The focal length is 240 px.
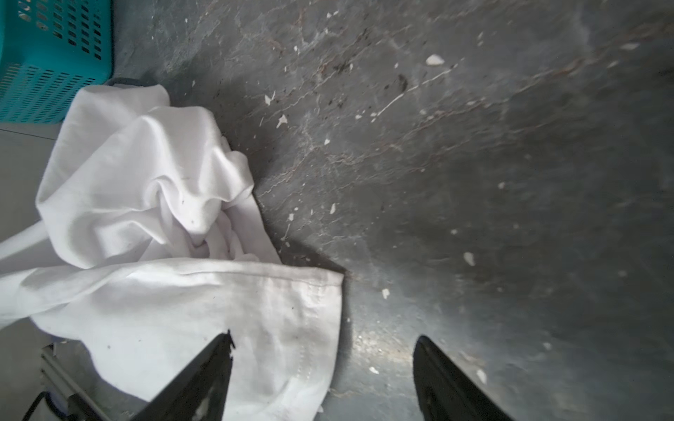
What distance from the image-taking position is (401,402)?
0.461 ft

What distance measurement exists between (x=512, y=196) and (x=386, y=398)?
0.130m

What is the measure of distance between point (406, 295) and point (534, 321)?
0.058 meters

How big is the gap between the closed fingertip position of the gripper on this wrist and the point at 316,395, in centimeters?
9.1

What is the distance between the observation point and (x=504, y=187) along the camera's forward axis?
118mm

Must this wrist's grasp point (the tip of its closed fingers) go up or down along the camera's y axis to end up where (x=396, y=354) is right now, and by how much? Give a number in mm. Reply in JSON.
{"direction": "down", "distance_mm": 31}

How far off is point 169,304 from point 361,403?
5.53 inches

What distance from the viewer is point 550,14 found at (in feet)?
0.361

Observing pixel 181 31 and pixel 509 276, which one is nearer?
pixel 509 276

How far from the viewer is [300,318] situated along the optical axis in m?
0.160

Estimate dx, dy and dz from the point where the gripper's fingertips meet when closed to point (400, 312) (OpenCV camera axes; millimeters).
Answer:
(47, 7, 47)

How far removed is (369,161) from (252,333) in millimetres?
131

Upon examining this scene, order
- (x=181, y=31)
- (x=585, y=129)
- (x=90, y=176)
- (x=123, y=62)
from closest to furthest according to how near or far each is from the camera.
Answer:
(x=585, y=129), (x=90, y=176), (x=181, y=31), (x=123, y=62)

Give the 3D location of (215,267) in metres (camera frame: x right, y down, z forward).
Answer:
(-0.073, 0.036, 0.159)

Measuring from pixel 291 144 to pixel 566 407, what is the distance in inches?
7.98

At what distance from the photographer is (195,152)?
16.2 cm

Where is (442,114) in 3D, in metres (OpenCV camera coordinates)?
(0.067, -0.050, 0.132)

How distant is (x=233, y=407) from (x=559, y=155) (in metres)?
0.222

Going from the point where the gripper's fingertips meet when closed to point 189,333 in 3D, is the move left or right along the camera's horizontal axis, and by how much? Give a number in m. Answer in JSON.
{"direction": "left", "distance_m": 0.089}

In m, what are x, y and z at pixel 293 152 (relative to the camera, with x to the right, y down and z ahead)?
(-0.023, -0.042, 0.182)

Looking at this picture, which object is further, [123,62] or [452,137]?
[123,62]

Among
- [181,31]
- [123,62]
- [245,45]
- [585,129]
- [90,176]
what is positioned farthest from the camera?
[123,62]

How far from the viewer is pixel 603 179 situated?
0.101 metres

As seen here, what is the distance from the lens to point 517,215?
0.115m

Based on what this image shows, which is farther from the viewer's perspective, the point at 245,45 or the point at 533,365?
the point at 245,45

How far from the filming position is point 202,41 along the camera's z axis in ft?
0.790

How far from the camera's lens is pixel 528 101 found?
113 mm
